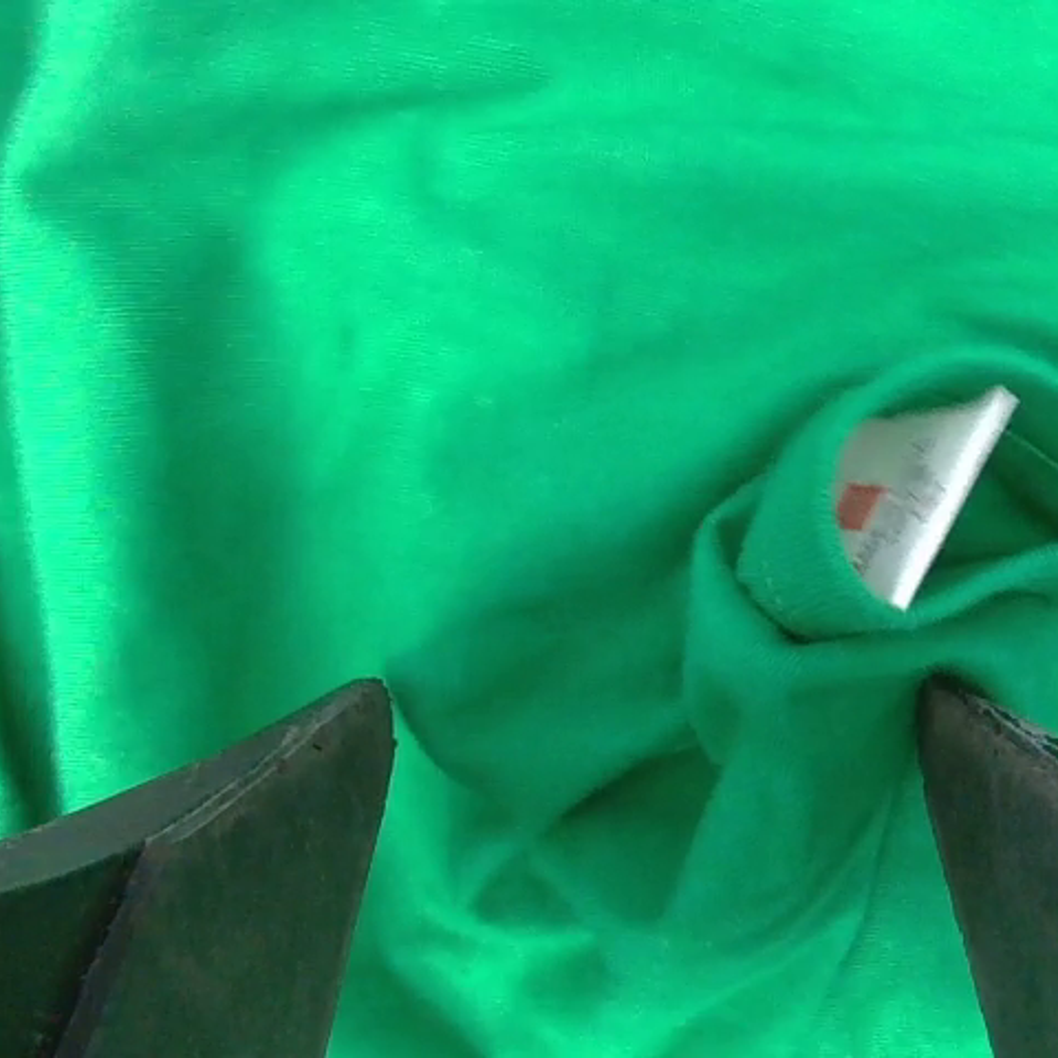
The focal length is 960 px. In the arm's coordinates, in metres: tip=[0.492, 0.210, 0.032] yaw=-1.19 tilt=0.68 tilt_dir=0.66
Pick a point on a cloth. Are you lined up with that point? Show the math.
Cloth: pixel (316, 342)
Spot straight below the gripper: (657, 710)
Gap right in the image ≈ -0.055 m
Gap up in the image ≈ 0.056 m
Image right, in the arm's axes = (cos(yaw), sin(yaw)) = (cos(-1.19), sin(-1.19)) = (0.372, -0.928)
Image up, in the arm's axes = (-sin(yaw), cos(yaw)) = (0.928, 0.372)
Move = gap right × image right + gap up × image up = -0.055 × (0.372, -0.928) + 0.056 × (0.928, 0.372) = (0.032, 0.072) m
Target = tip + move = (0.492, 0.210) + (0.032, 0.072) = (0.524, 0.282) m
Length of the move = √(0.032² + 0.072²) = 0.079 m
Lined up (within 0.02 m)? 0.079 ≥ 0.02, so no
